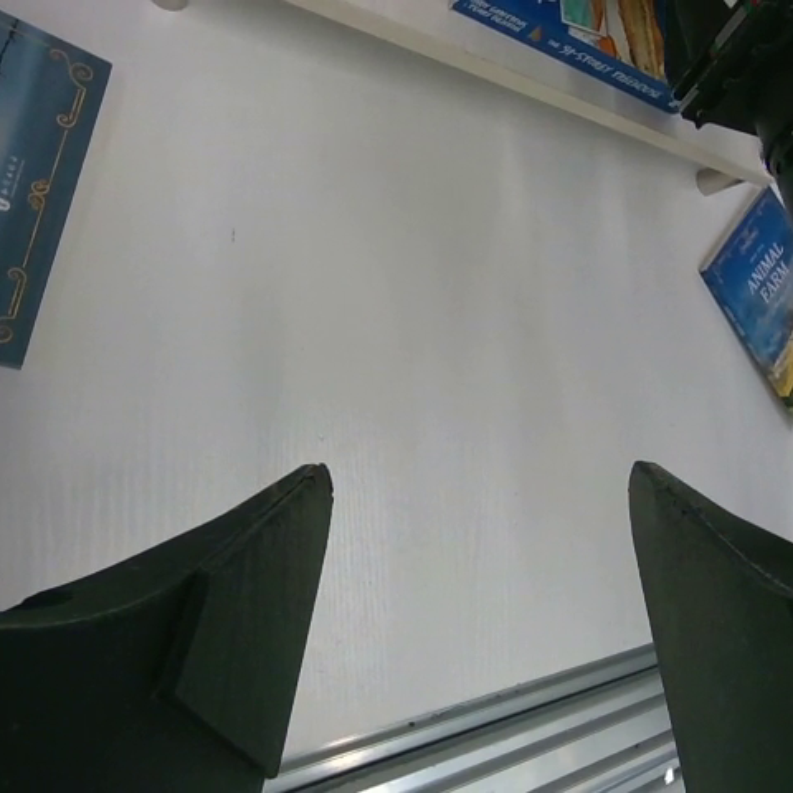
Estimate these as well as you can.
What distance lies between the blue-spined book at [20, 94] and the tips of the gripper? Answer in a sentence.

From the fingertips, the distance to the blue-spined book at [20, 94] comes to 272 mm.

